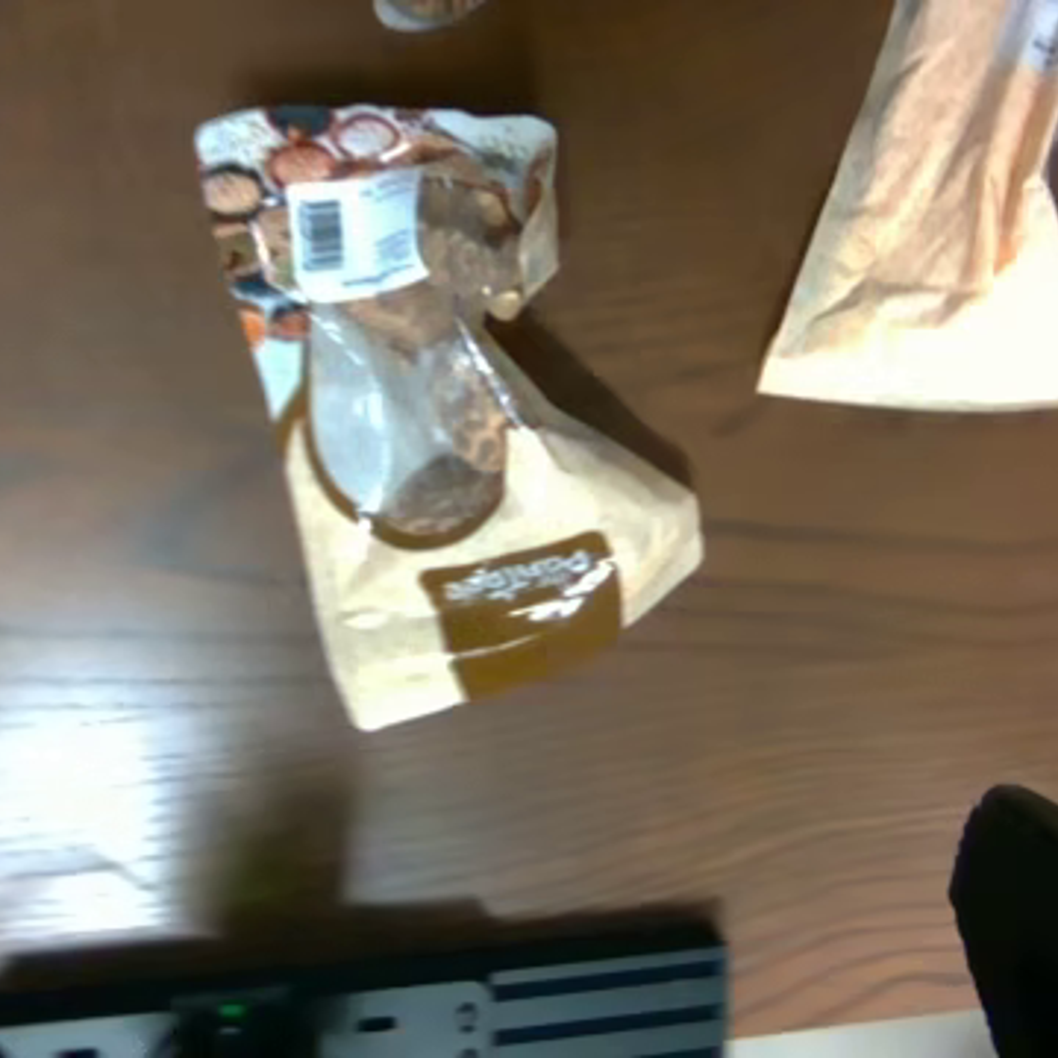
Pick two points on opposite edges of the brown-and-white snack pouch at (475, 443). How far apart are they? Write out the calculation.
Physical span ≈ 20.7 cm
Opposite edges: (386, 110), (538, 678)
Apparent span = √((538 − 386)² + (678 − 110)²) = 588 px
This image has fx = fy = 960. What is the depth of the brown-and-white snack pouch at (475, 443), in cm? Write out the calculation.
Depth = focal length × physical span / apparent span = 960 × 20.7 / 588 = 33.8 cm
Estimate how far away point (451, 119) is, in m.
0.299
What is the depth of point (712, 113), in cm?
36.0
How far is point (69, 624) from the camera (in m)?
0.354
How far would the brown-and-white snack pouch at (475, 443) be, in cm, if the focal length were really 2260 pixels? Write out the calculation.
Depth = focal length × physical span / apparent span = 2260 × 20.7 / 588 = 79.6 cm
